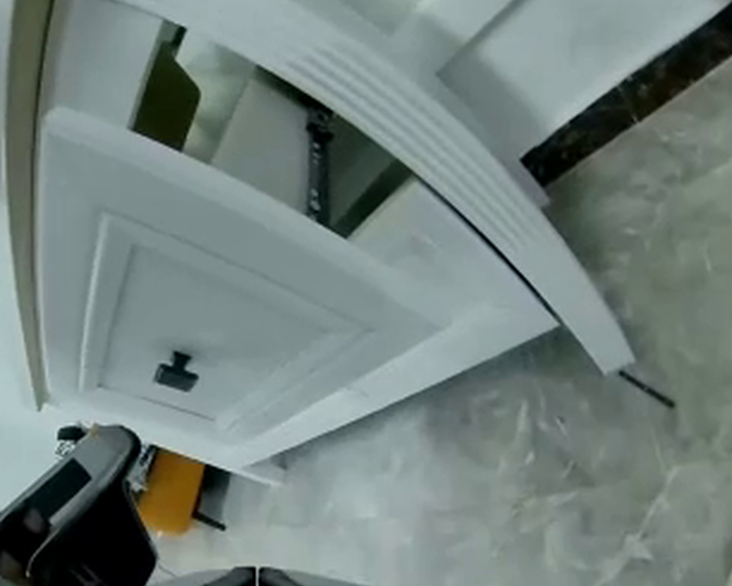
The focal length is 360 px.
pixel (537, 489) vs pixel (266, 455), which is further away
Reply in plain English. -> Looks like pixel (266, 455).
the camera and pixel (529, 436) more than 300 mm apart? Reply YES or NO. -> YES
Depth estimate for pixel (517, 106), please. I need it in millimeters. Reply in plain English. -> I'd estimate 676 mm.
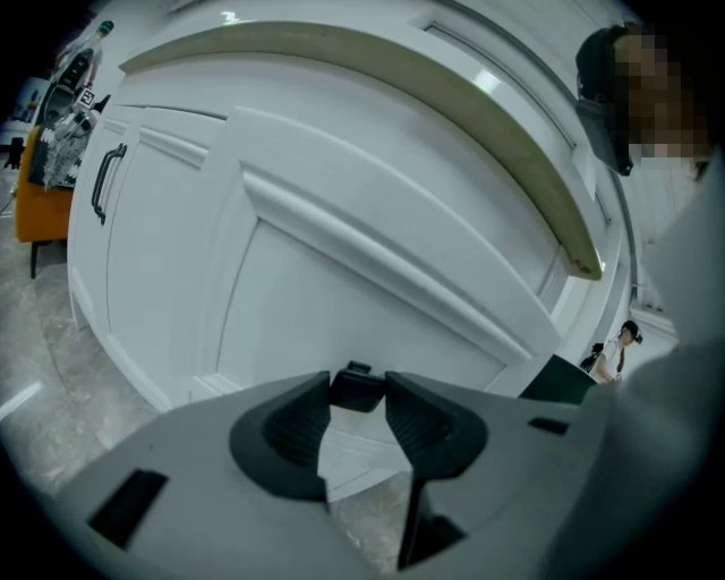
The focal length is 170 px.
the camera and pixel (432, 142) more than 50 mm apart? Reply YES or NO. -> YES
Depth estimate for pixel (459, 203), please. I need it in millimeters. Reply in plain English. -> I'd estimate 117 mm.
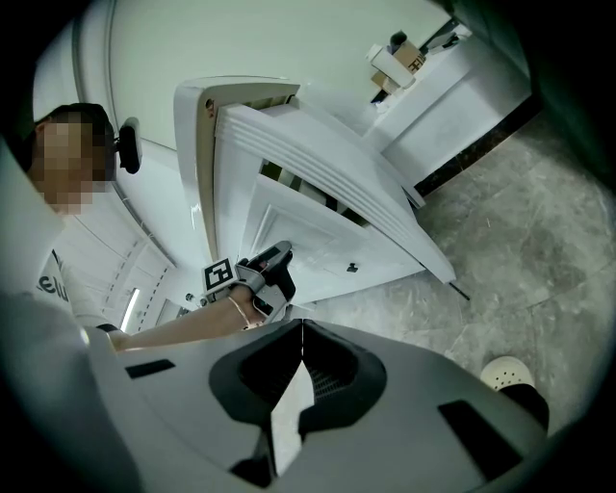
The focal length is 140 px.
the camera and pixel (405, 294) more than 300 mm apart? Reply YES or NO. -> YES
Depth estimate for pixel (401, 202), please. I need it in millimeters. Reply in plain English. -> I'd estimate 396 mm.
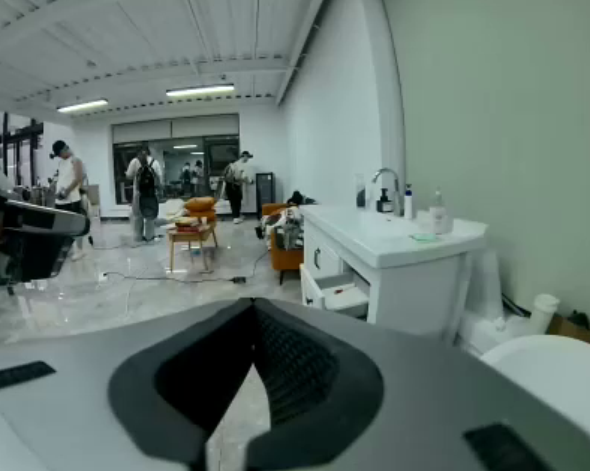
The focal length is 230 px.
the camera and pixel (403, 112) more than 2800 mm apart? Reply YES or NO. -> NO
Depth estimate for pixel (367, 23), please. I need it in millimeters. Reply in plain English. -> I'd estimate 1100 mm.
